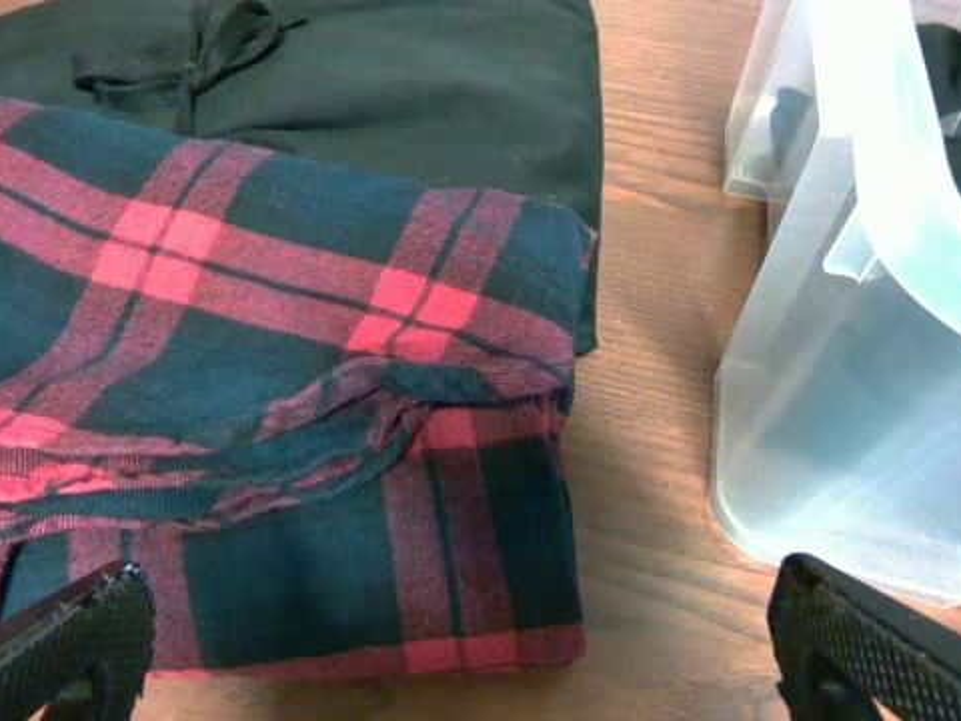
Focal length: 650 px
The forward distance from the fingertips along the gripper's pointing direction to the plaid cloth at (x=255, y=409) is 8.0 cm.
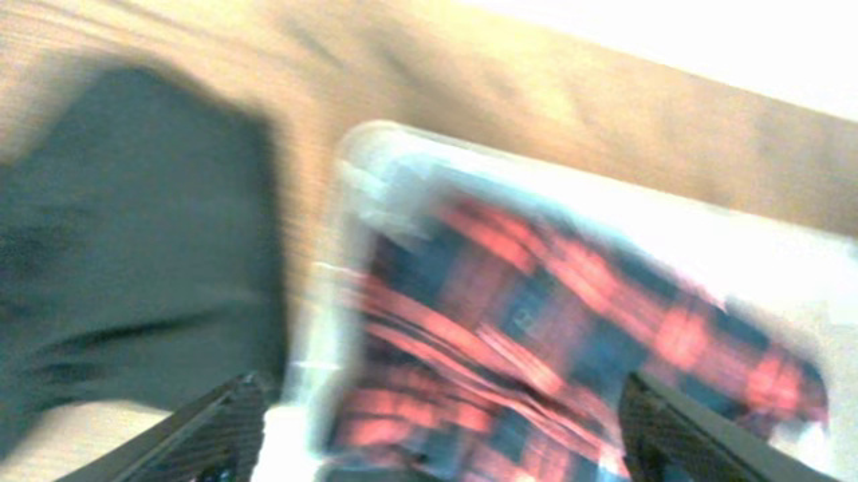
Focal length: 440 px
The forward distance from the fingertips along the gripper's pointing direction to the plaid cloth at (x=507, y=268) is 16.5 cm.
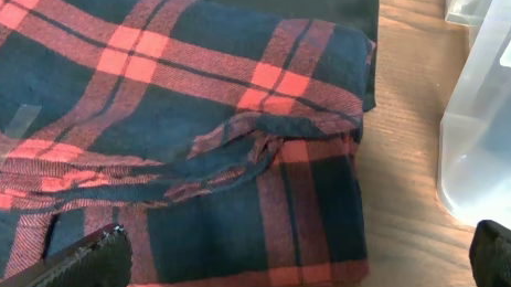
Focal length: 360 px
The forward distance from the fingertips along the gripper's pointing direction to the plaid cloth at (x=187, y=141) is 7.9 cm.
